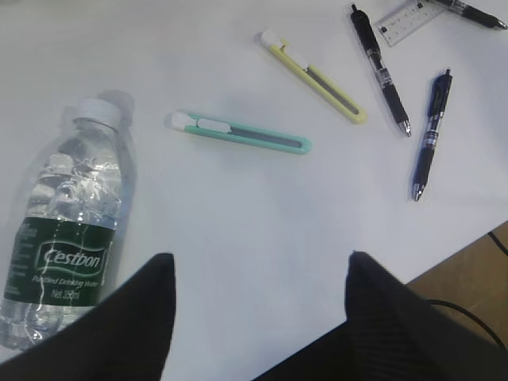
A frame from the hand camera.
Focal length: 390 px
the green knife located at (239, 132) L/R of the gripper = left
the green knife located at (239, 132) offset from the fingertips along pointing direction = 0.239 m
